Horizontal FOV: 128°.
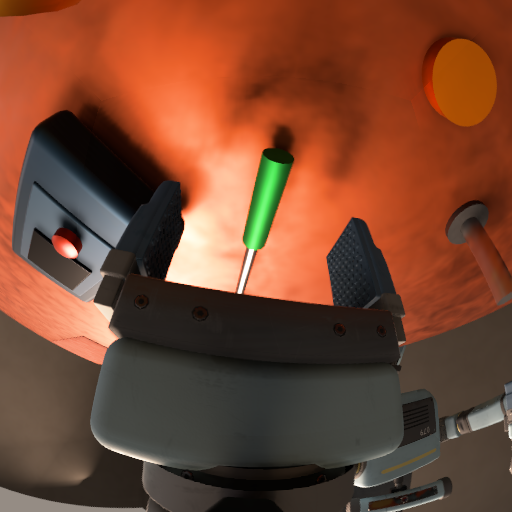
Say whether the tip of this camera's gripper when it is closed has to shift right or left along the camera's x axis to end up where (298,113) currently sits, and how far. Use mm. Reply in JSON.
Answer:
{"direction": "right", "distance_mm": 21}

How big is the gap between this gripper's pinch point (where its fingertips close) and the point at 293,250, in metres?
0.088

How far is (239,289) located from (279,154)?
0.158 m

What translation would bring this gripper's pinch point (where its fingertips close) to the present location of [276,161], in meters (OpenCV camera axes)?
(0.008, -0.035, -0.008)

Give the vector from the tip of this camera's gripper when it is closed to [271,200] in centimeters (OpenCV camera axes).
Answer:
(0.6, -1.7, 1.4)

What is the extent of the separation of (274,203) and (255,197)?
13mm

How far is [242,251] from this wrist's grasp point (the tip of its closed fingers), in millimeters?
90

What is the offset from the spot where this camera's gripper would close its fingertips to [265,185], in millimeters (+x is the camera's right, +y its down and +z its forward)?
(2, -24, 6)

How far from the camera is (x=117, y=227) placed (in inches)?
5.30

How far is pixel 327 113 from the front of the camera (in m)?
0.114

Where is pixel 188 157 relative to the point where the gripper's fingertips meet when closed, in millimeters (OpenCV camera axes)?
(-50, -49, 13)

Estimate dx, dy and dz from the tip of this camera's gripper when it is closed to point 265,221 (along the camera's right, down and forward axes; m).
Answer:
(0.003, -0.005, 0.029)

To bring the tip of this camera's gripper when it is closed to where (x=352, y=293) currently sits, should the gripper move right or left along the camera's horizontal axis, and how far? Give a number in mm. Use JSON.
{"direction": "right", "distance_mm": 45}

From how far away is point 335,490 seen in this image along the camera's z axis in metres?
0.032

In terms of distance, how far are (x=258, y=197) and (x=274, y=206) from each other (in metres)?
0.013

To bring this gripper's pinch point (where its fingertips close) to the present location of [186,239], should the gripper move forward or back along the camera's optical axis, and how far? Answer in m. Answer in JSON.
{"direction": "forward", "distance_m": 0.078}

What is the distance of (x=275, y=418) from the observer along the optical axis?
0.153 feet

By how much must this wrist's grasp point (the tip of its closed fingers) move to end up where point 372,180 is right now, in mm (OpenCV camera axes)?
(81, -36, 17)

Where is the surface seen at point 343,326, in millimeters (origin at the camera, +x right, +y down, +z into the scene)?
(28, 23, 68)

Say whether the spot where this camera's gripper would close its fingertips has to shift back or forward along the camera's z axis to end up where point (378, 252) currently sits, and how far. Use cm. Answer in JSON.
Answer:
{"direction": "back", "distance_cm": 2.4}
